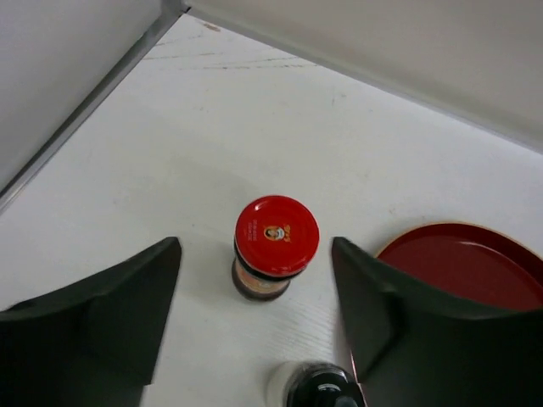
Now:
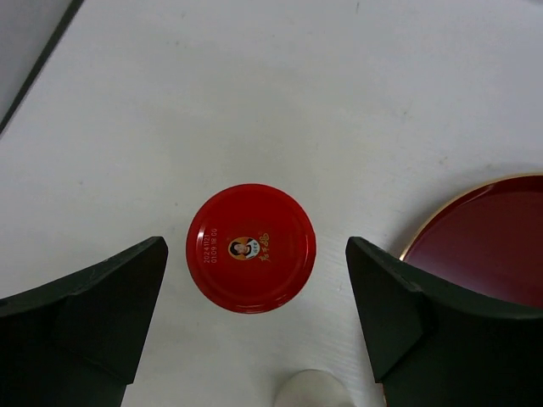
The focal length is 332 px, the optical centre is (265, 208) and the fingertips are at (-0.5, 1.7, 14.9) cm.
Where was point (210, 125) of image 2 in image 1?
[225, 169]
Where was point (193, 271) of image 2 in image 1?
[240, 245]
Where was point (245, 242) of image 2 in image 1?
[275, 229]
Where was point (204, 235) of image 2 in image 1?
[249, 223]
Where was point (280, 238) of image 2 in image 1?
[297, 229]
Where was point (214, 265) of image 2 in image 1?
[255, 242]
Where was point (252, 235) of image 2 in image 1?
[279, 225]
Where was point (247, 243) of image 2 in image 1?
[276, 230]
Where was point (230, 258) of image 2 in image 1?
[265, 238]
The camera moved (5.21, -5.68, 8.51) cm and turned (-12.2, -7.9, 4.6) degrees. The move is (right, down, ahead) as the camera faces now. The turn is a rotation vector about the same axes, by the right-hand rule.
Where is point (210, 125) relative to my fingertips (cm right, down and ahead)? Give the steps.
Match in image 1: (225, 169)
Lens distortion: small
Without the rotation = (225, 169) rotated by (12.2, 7.9, -4.6) degrees = (264, 97)
Disparity in x = 264 − 210 = 54 px
Pixels from centre = 264 − 265 = -1 px
Depth = (focal length × move right − pixels from centre × move ahead) ÷ disparity = (332 × 5.21 − (-1) × 8.51) ÷ 54 = (1729.72 − (-8.51)) ÷ 54 = 1738.23 ÷ 54 = 32.2 cm
Right of the camera = (x − centre x) × depth ÷ focal length = (210 − 265) × 32.2 ÷ 332 = -5.3 cm
Down from the camera = (y − centre y) × depth ÷ focal length = (125 − 208) × 32.2 ÷ 332 = -8.1 cm
Offset = (right, down, depth) − fingertips = (-5.3, -8.1, 32.2) − (-0.5, 1.7, 14.9) = (-4.8, -9.8, 17.3) cm
Between the fingers? no
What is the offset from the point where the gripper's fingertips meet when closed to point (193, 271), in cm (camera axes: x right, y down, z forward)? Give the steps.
Match in image 1: (240, 245)
Lens distortion: small
Without the rotation = (240, 245) rotated by (12.2, 7.9, -4.6) degrees = (286, 174)
Disparity in y = 174 − 271 = -97 px
Pixels from centre = 174 − 208 = -34 px
Depth = (focal length × move down − pixels from centre × move ahead) ÷ disparity = (332 × (-5.68) − (-34) × 8.51) ÷ (-97) = (-1885.76 − (-289.34)) ÷ (-97) = -1596.42 ÷ (-97) = 16.5 cm
Right of the camera = (x − centre x) × depth ÷ focal length = (193 − 265) × 16.5 ÷ 332 = -3.6 cm
Down from the camera = (y − centre y) × depth ÷ focal length = (271 − 208) × 16.5 ÷ 332 = 3.1 cm
Offset = (right, down, depth) − fingertips = (-3.6, 3.1, 16.5) − (-0.5, 1.7, 14.9) = (-3.1, 1.4, 1.6) cm
Between the fingers? no
